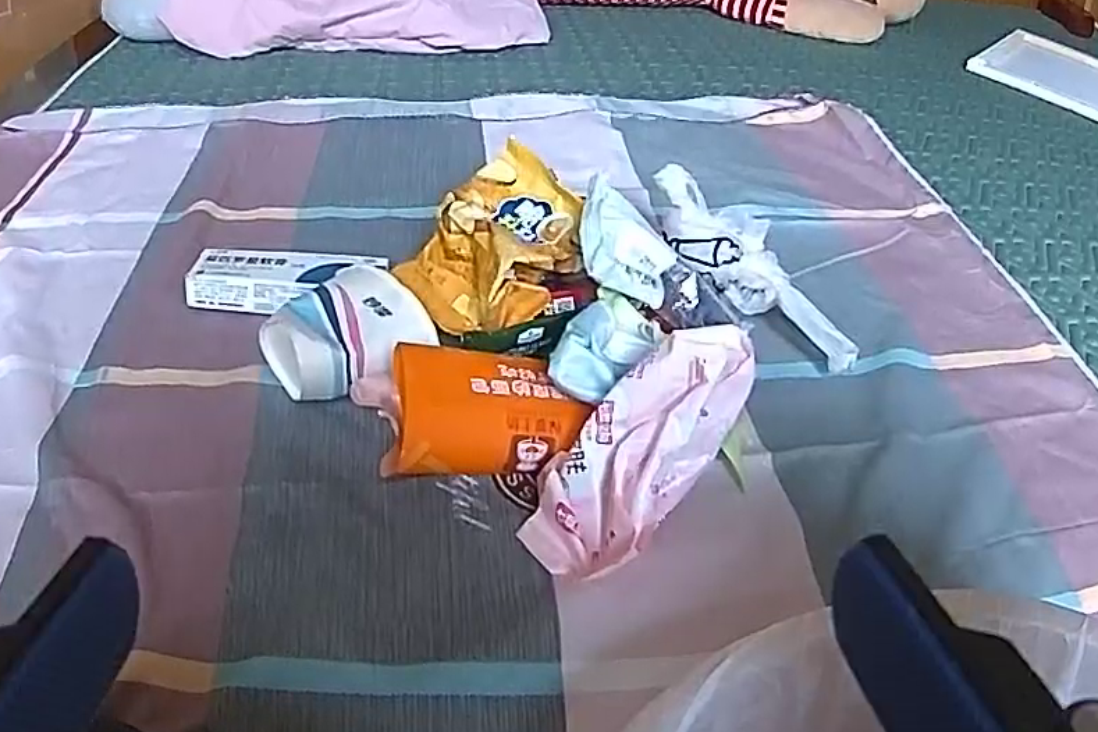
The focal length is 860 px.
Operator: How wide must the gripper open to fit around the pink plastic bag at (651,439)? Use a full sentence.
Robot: Measured across, the pink plastic bag at (651,439) comes to 6.0 cm.
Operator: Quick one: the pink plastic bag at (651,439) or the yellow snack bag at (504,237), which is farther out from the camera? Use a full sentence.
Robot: Of the yellow snack bag at (504,237) and the pink plastic bag at (651,439), the one with the larger depth is the yellow snack bag.
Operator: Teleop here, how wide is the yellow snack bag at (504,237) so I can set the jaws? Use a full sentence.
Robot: For the yellow snack bag at (504,237), the width is 11.3 cm.
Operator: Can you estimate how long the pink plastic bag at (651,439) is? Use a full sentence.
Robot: Tip to tip, the pink plastic bag at (651,439) measures about 14.7 cm.
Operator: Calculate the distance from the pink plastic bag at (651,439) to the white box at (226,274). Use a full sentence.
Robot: The distance separating the pink plastic bag at (651,439) and the white box at (226,274) is roughly 31.9 cm.
